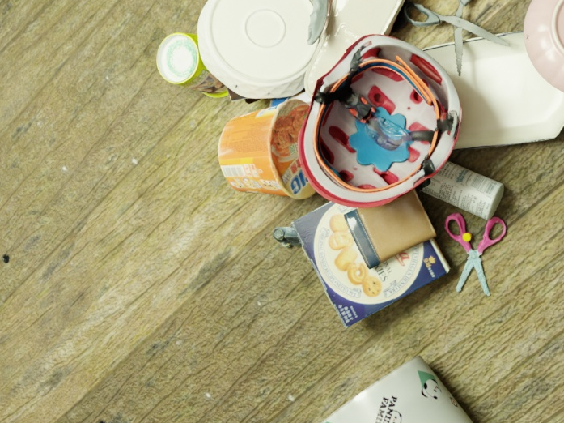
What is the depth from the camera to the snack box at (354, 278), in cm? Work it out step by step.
Edge pixels: (329, 299), (435, 242)
Actual span across the line of sight ≈ 18.4 cm
Span in pixels = √((435 - 329)² + (299 - 242)²) = 120 px
Focal length ≈ 740 px
Distance = focal length · actual span / span in pixels = 740 · 18.4 / 120 = 113.5 cm
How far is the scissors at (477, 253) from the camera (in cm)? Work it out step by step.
Edge pixels: (460, 213), (460, 292)
Actual span across the line of sight ≈ 11.8 cm
Span in pixels = 292 - 213 = 79 px
Distance = focal length · actual span / span in pixels = 740 · 11.8 / 79 = 110.5 cm
